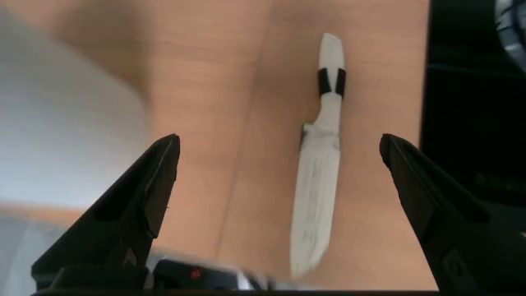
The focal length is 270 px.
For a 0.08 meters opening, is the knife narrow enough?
Yes.

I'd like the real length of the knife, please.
About 0.288 meters.

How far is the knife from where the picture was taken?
About 0.298 meters.

